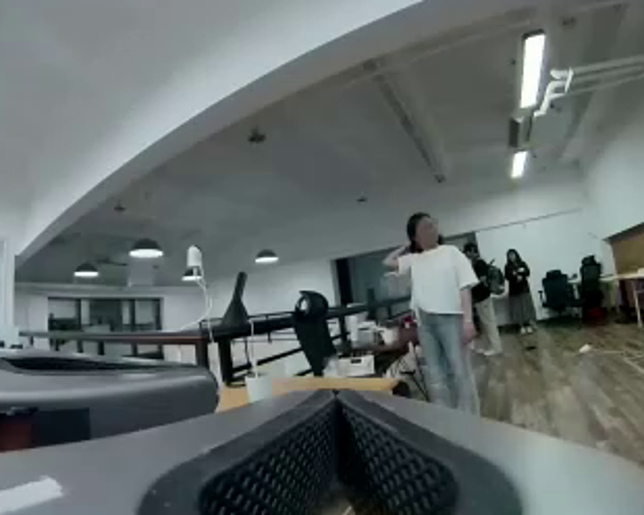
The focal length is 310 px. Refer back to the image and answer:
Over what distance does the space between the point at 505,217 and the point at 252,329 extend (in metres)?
5.508

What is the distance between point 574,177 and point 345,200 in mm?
4642

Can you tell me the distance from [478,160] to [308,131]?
3451mm

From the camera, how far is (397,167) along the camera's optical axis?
220.82 inches

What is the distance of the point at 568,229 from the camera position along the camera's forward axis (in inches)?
191.35

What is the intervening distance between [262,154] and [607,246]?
20.456ft

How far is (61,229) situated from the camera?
309.3 cm

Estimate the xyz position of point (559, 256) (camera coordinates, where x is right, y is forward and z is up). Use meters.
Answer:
(4.360, 4.931, -0.036)

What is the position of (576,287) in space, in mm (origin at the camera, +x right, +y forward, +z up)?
(4503, 4649, -601)

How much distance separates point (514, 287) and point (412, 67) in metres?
4.104

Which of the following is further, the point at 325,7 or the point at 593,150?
the point at 593,150

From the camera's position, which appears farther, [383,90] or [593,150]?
[593,150]

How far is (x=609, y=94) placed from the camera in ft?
9.101

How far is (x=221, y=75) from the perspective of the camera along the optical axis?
1543mm

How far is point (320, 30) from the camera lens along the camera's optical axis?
47.79 inches

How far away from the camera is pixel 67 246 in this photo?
5887 mm

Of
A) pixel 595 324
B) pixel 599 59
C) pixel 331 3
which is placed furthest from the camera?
pixel 595 324

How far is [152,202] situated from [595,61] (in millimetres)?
7177

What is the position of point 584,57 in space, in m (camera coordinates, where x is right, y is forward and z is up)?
(2.815, 2.366, 2.126)

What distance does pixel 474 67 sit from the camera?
3009 millimetres

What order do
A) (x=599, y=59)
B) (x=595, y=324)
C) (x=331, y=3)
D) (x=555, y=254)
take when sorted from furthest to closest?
(x=555, y=254) → (x=595, y=324) → (x=599, y=59) → (x=331, y=3)

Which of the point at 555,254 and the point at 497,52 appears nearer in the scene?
the point at 497,52

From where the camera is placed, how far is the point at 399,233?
20.721 ft
